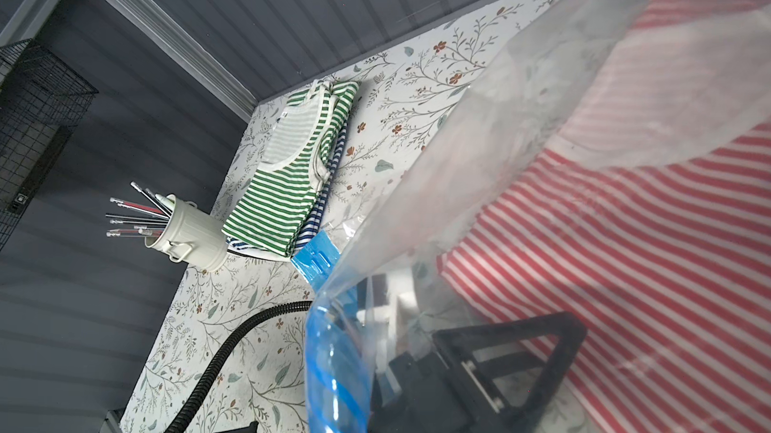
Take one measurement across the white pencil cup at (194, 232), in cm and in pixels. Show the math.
Physical size ~ 9.0 cm
Endpoints: (178, 262), (205, 213)
Size in the image = sqrt((205 - 178)**2 + (262 - 213)**2) = 56 px
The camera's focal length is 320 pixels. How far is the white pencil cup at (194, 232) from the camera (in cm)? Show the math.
Depth = focal length * physical size / size in the image = 320 * 9.0 / 56 = 51.4 cm
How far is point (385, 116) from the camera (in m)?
0.457
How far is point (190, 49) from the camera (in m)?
0.690
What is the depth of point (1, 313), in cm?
53.5
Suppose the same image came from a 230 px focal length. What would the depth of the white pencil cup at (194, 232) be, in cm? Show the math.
Depth = focal length * physical size / size in the image = 230 * 9.0 / 56 = 37.0 cm
